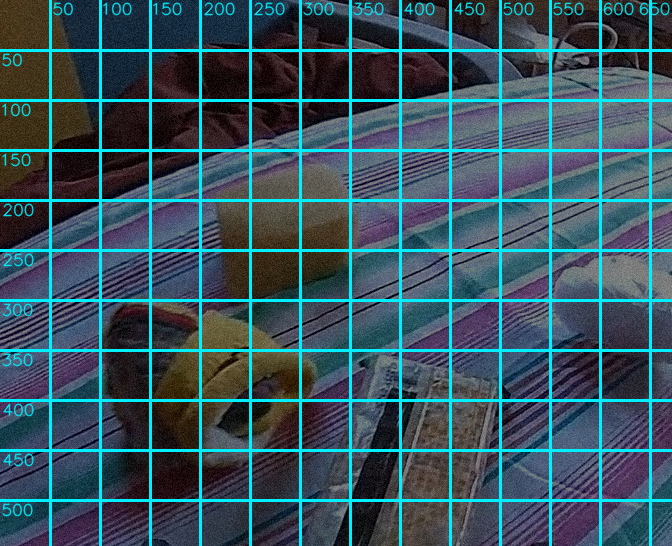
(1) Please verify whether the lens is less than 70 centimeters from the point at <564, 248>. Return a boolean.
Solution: True
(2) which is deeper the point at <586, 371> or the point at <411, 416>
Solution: My answer is the point at <586, 371>.
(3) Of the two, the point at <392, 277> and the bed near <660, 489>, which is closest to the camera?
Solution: The bed near <660, 489>.
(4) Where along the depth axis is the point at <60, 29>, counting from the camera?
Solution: Approximately 67.7 centimeters.
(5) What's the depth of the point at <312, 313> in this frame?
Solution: Roughly 25.0 centimeters.
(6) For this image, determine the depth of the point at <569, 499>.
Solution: It's 16.9 centimeters away.
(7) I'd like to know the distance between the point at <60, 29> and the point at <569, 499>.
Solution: 83.5 centimeters
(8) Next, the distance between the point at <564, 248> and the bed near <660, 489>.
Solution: It's about 15.1 centimeters.
